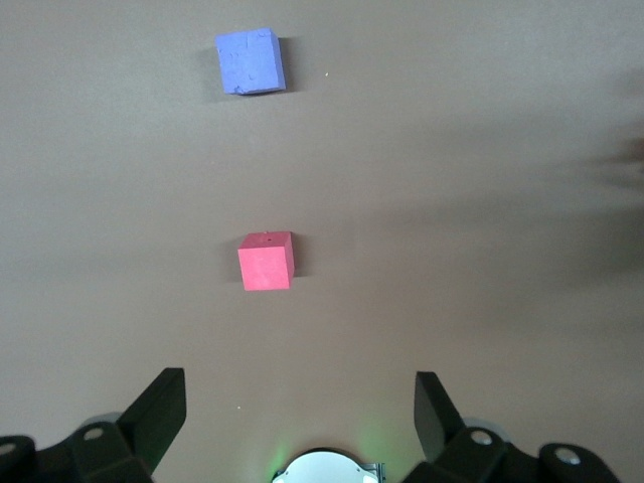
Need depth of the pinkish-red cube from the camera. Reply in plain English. About 49.3 cm.
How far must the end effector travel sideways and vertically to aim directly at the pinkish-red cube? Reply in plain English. Move the gripper 6.6 cm left and 2.5 cm up.
